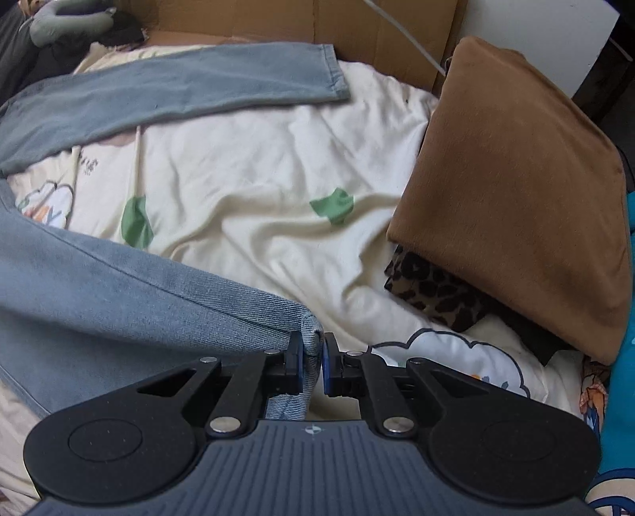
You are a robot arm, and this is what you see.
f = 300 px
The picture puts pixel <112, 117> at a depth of 33.6 cm.
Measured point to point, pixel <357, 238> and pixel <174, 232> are 17.8 cm apart.
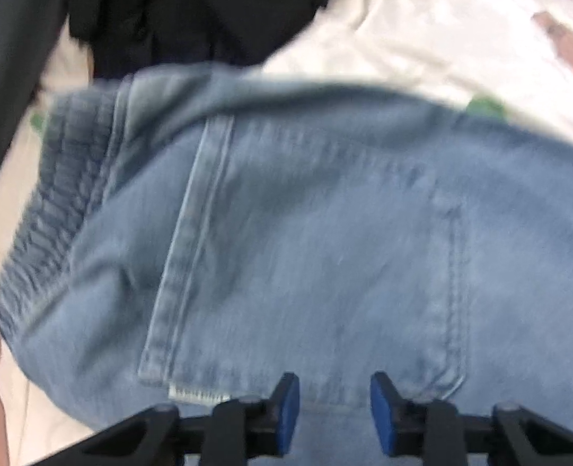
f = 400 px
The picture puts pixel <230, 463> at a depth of 7.0 cm.
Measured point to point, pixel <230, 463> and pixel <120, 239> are 16.3 cm apart.
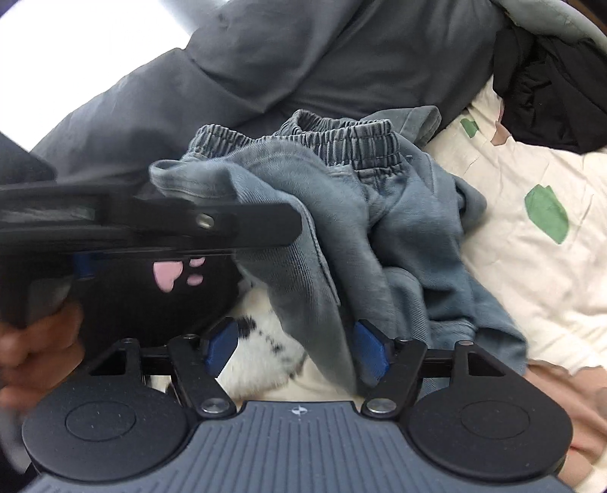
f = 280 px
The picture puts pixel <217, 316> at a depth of 35.3 cm.
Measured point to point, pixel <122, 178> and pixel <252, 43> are 29.5 cm apart.
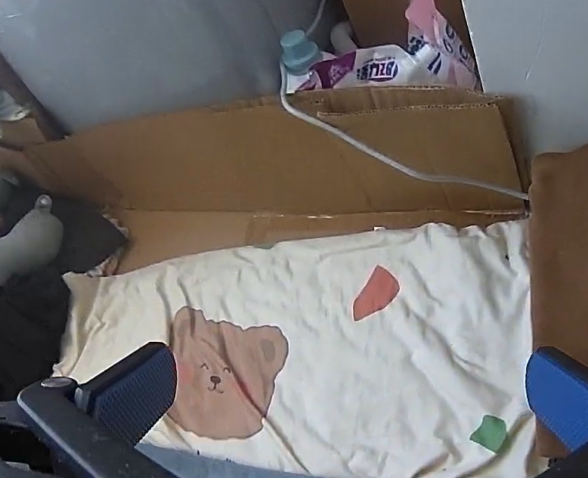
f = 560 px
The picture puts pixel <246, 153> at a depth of 84.8 cm.
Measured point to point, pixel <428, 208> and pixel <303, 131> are 20.8 cm apart.
